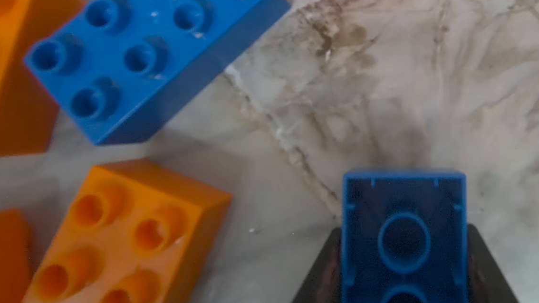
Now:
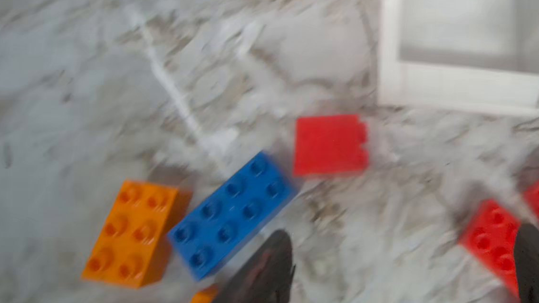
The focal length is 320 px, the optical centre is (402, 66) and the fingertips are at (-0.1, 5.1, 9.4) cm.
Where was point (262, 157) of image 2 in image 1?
out of view
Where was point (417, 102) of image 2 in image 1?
out of view
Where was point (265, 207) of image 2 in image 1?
[220, 12]
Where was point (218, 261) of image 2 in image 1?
[138, 109]
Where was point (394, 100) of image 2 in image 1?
out of view
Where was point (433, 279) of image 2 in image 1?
[535, 146]
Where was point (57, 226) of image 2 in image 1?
out of view
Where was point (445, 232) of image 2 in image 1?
out of view
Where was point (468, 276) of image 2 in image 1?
out of view
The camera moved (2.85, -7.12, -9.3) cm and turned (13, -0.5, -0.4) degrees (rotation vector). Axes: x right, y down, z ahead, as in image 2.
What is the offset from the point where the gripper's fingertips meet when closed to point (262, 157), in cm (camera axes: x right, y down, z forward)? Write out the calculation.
In image 1: out of view, so can't triangulate
Estimated depth ≈ 19.9 cm
Right of the camera ≈ -8.7 cm
Down from the camera ≈ 5.3 cm
From the fingertips = (right, down, depth) − fingertips = (-8.7, 5.3, 19.9) − (-0.1, 5.1, 9.4) = (-8.6, 0.2, 10.5) cm
Would the fingertips close on that exact spot? no
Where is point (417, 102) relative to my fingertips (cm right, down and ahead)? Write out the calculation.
In image 1: out of view, so can't triangulate
Estimated depth ≈ 20.7 cm
Right of the camera = (x − centre x) × depth / focal length = (417 − 402) × 20.7 / 320 = 1.0 cm
Down from the camera = (y − centre y) × depth / focal length = (102 − 66) × 20.7 / 320 = 2.3 cm
From the fingertips = (right, down, depth) − fingertips = (1.0, 2.3, 20.7) − (-0.1, 5.1, 9.4) = (1.1, -2.8, 11.3) cm
Would the fingertips close on that exact spot? no
